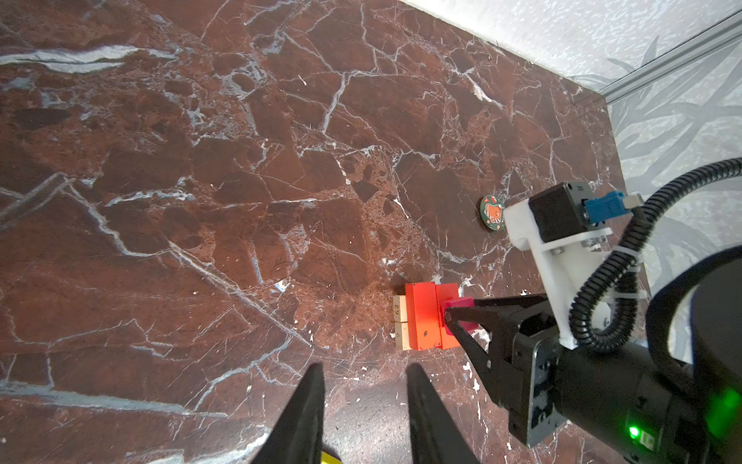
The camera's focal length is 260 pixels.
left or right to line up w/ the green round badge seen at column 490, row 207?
right
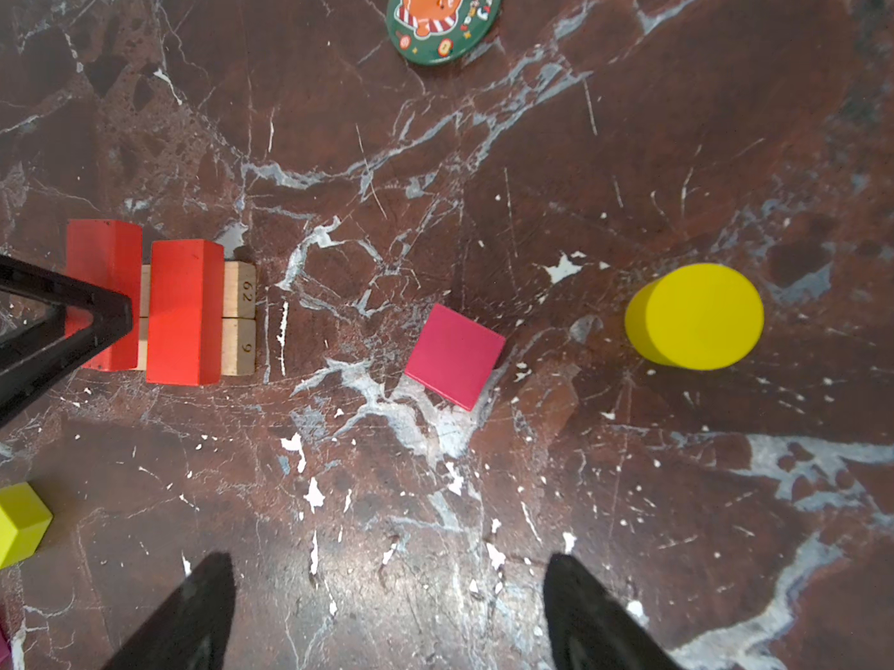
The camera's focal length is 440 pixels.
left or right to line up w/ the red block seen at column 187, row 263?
left
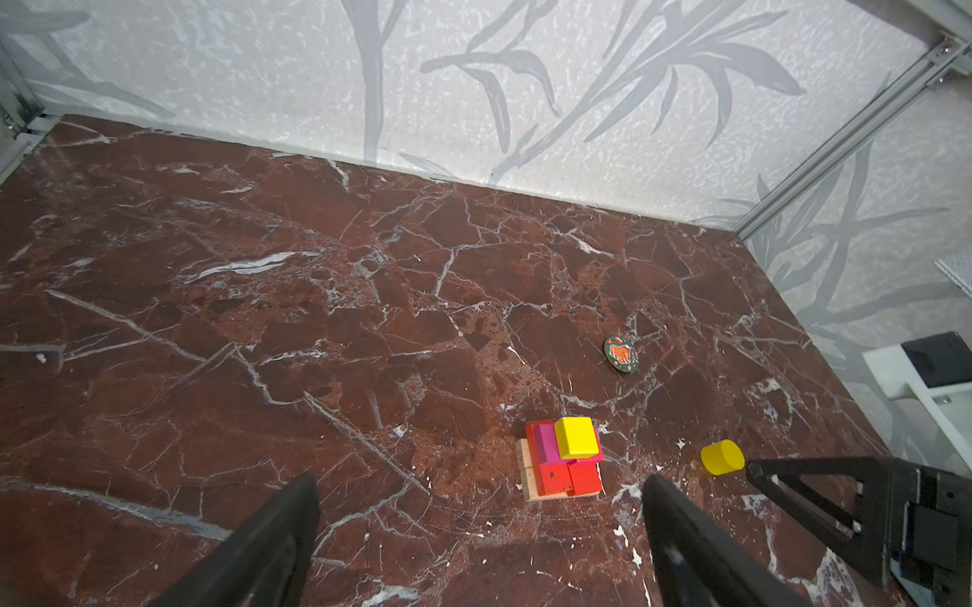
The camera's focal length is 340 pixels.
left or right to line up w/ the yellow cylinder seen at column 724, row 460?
right
